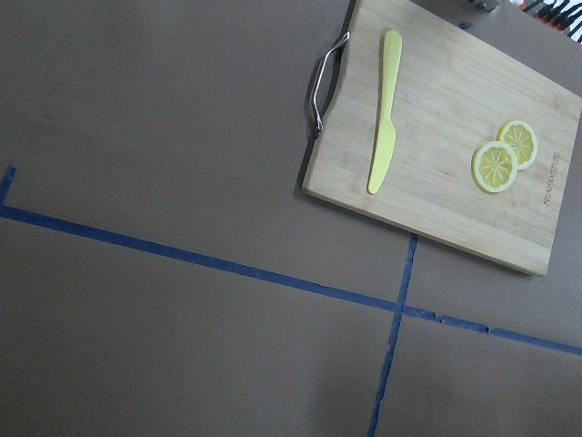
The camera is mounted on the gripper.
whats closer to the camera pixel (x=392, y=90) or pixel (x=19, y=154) pixel (x=19, y=154)
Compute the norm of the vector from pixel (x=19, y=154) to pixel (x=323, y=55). 30.1 cm
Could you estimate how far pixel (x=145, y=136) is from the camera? 38.8 cm
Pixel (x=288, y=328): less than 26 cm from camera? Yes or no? no
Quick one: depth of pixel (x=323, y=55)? 44.5 cm
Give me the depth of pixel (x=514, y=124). 50.3 cm
